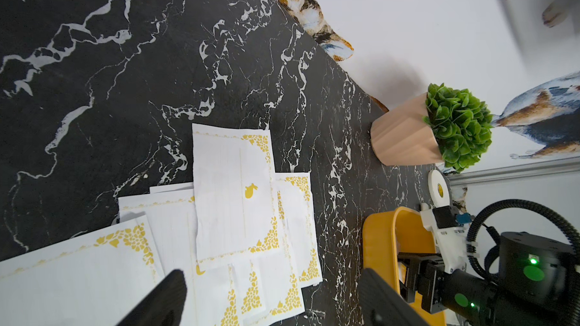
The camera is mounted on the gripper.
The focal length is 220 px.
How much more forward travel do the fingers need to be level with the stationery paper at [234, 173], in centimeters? About 15.5 centimeters, forward only.
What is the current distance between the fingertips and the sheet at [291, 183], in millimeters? It measures 218 millimeters.
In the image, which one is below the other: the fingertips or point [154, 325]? Point [154, 325] appears below the fingertips in the image.
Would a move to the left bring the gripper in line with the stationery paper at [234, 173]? yes
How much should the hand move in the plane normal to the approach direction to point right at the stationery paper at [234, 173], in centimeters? It's 4.6 centimeters to the left and 4.0 centimeters down in the gripper's frame.
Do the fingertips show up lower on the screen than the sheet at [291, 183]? Yes.
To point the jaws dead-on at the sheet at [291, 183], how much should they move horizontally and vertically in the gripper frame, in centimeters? The alignment correction needed for the sheet at [291, 183] in the gripper frame is 2.6 centimeters to the right and 8.3 centimeters down.
